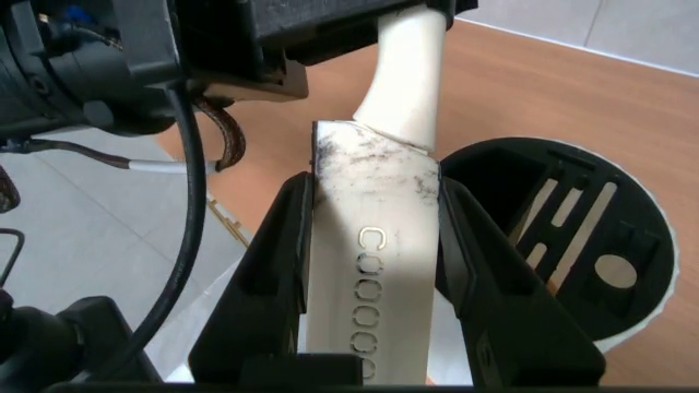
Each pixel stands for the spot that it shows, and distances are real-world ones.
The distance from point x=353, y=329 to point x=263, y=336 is 6 cm.
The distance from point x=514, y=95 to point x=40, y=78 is 60 cm.
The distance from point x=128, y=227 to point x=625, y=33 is 119 cm.
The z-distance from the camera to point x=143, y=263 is 109 cm.
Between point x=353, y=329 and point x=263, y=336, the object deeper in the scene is point x=353, y=329.
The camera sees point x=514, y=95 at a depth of 58 cm.
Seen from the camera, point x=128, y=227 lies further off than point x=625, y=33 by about 45 cm.
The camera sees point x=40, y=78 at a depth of 15 cm.
